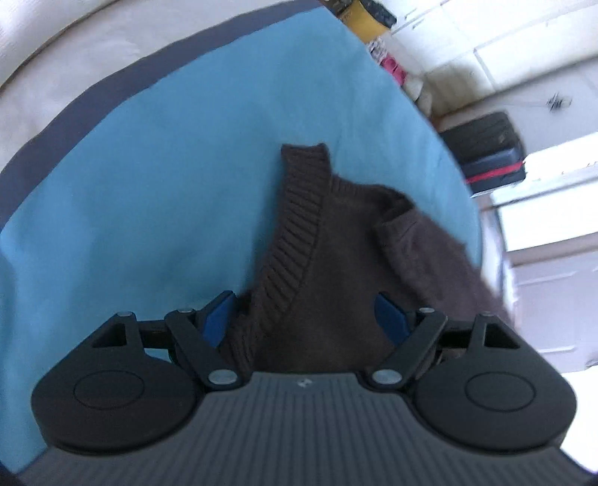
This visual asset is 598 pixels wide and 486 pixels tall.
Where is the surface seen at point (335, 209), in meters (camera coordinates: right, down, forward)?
(0.025, -0.022, 0.219)

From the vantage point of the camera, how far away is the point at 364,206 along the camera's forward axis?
23.7cm

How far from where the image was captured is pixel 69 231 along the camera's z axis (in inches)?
4.60

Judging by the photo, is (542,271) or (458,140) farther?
(542,271)

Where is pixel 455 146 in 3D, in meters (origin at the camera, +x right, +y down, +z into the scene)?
(0.715, -0.426, 1.138)

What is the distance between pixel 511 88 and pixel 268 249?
78.12 inches

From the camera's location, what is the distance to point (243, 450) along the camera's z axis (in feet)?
0.138

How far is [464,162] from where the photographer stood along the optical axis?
1.029 metres

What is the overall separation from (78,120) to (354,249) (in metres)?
0.225

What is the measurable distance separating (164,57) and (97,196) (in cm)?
12.6

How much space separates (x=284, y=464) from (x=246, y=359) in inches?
4.60

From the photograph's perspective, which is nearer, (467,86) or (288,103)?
(288,103)

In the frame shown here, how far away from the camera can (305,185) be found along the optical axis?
0.204 metres

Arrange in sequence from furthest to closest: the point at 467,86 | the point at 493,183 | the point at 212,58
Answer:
the point at 467,86 > the point at 493,183 > the point at 212,58

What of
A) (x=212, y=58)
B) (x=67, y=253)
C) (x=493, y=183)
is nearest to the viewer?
(x=67, y=253)

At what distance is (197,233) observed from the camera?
0.167 m

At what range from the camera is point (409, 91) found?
136.9 cm

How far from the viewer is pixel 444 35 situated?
112.6 centimetres

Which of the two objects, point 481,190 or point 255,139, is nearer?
point 255,139

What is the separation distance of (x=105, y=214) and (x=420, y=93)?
68.25 inches

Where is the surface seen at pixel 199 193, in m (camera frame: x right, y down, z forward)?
(-0.068, -0.028, 0.173)

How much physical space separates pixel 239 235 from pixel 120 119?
0.380 ft

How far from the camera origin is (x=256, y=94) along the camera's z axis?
0.217 m
